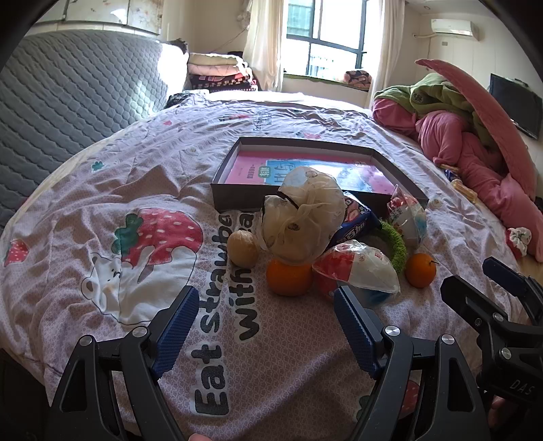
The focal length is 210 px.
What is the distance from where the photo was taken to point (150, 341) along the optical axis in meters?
0.06

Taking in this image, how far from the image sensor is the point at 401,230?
0.624ft

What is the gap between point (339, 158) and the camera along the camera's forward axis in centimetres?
40.0

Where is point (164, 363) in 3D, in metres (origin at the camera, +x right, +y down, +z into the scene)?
(-0.041, 0.051, 0.063)

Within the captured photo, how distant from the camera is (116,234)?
0.665ft

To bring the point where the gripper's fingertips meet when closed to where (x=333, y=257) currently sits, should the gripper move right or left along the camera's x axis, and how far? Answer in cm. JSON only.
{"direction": "right", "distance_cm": 4.7}

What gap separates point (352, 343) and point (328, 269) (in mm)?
67

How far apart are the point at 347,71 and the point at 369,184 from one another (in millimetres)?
2926

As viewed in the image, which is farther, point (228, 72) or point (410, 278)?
point (228, 72)

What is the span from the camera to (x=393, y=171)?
33.1cm

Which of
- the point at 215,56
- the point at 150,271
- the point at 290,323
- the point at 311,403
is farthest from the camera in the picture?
the point at 215,56

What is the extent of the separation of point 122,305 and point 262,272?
13.5 centimetres

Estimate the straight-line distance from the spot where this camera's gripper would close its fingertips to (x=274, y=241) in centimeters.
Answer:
3.9

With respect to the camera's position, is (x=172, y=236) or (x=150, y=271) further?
(x=172, y=236)

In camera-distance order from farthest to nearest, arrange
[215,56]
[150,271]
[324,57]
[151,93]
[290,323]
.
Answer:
[324,57] > [215,56] > [151,93] > [150,271] > [290,323]

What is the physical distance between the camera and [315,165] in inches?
14.21

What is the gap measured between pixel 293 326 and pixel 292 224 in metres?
0.08

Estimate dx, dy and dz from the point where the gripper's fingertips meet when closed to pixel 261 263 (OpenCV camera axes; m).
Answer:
(-0.006, -0.006, 0.064)

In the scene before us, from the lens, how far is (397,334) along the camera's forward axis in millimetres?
65

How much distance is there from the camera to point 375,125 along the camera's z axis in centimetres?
68.9

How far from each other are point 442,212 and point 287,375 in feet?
1.26

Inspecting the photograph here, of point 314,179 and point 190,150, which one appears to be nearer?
point 314,179

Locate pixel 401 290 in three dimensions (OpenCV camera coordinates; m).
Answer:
(0.130, 0.056, 0.169)

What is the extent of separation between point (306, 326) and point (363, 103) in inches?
129.34

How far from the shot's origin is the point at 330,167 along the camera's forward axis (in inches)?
14.06

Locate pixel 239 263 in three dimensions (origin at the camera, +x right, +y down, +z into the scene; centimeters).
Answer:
(-2.5, 2.7, 18.2)

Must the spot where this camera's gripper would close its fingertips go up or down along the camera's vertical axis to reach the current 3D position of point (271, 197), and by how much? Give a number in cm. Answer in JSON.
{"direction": "up", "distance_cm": 6.3}
